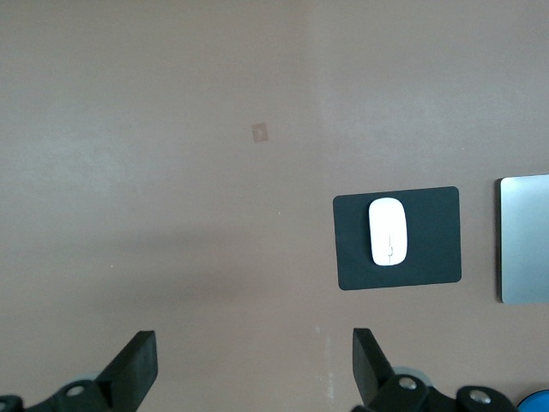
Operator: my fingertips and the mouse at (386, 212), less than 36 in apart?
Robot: yes
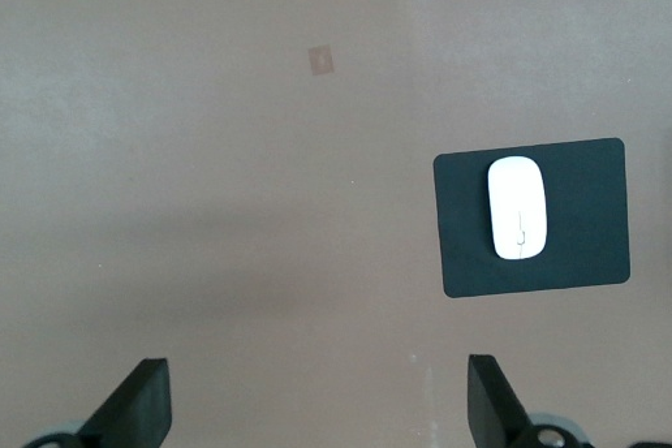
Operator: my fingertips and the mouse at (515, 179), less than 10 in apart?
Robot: no
